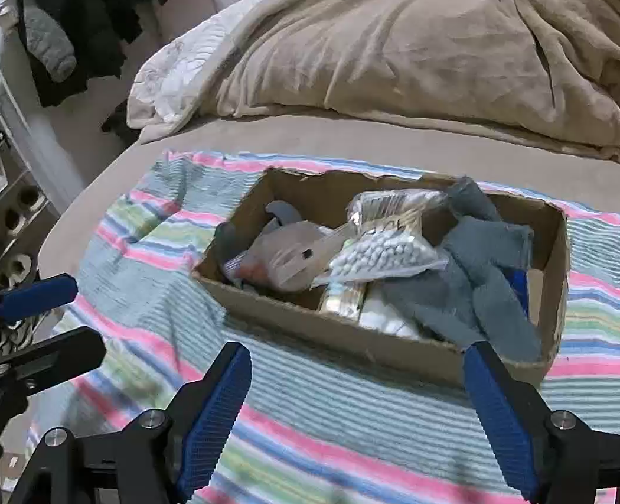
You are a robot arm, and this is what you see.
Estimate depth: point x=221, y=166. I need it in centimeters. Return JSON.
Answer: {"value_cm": 47.6}
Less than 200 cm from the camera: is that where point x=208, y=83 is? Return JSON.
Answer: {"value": true}
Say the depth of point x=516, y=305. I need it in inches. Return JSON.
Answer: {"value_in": 7.7}
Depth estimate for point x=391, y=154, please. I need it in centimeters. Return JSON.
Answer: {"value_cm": 45.2}
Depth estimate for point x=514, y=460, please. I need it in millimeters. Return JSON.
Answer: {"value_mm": 67}
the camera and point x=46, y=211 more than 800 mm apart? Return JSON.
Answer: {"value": true}
